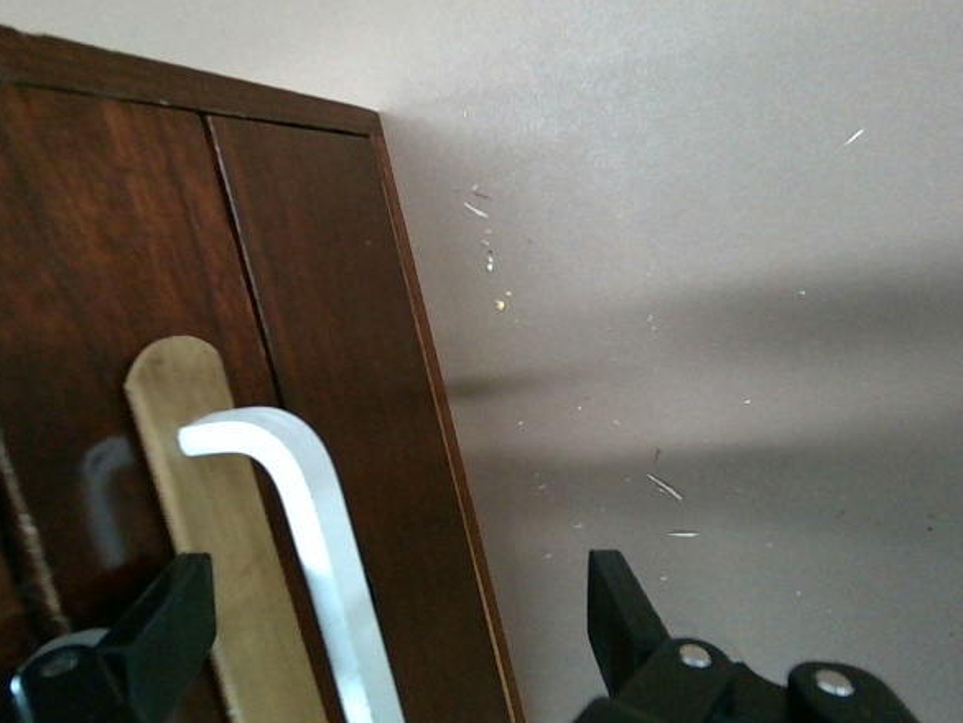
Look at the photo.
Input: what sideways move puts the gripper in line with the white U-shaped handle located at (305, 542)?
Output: Left by 0.020 metres
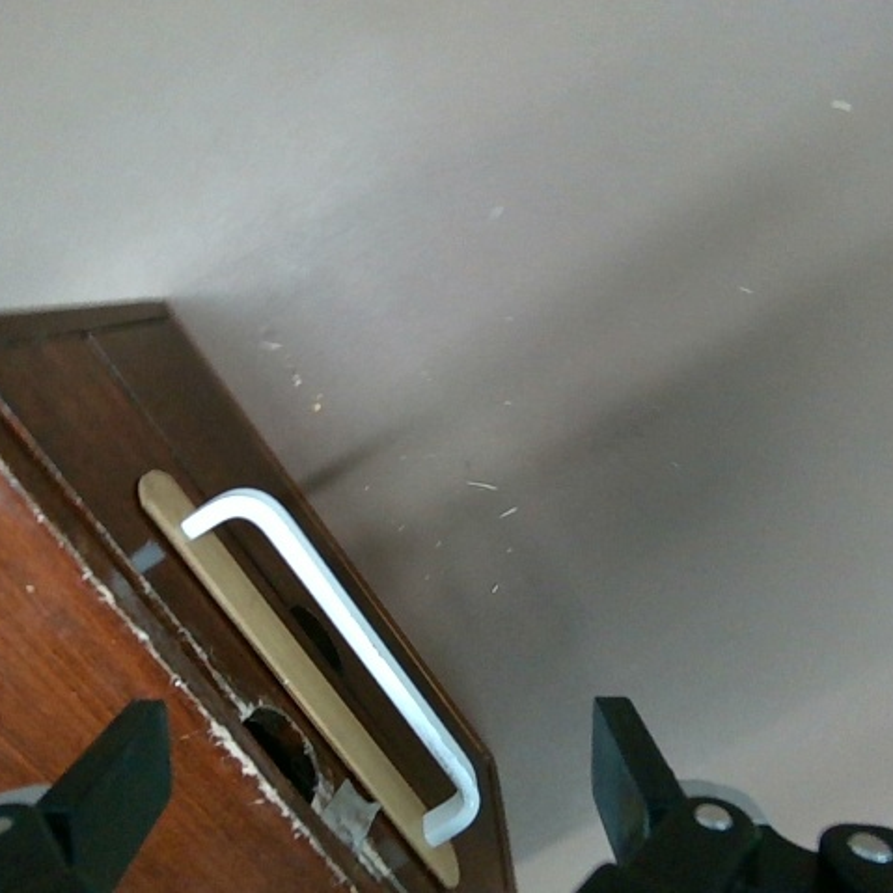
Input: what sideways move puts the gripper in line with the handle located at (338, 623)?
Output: Left by 0.022 metres
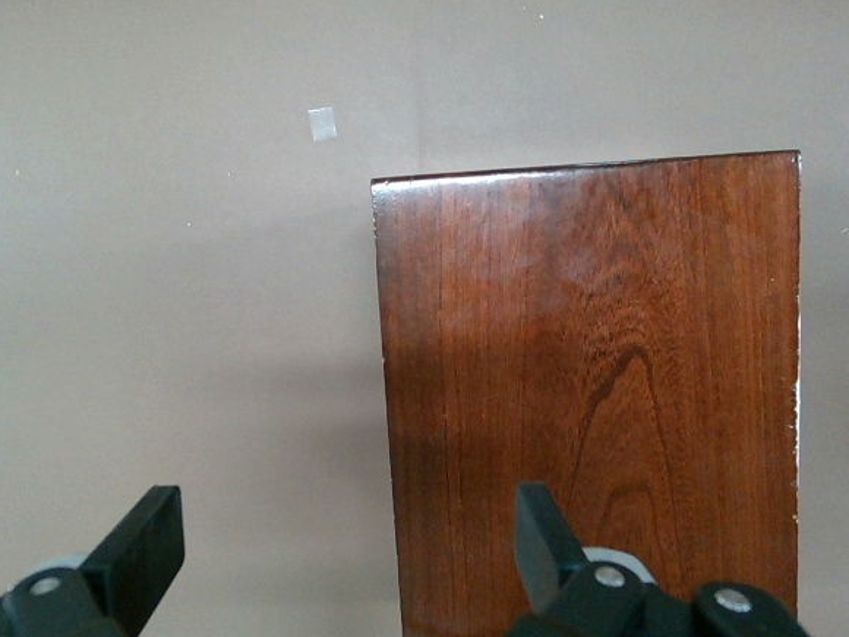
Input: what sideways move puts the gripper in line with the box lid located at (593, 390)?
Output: Right by 0.139 metres
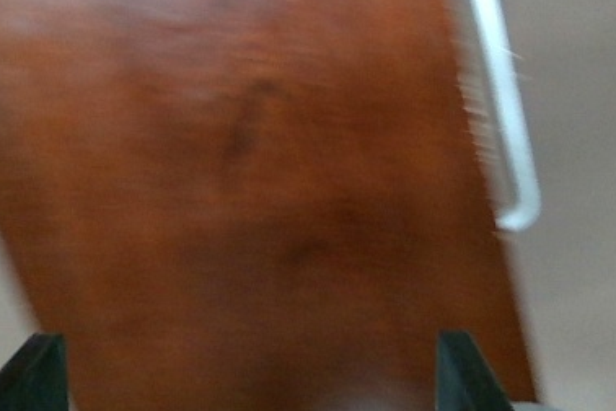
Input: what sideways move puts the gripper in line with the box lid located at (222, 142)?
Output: Left by 0.024 metres
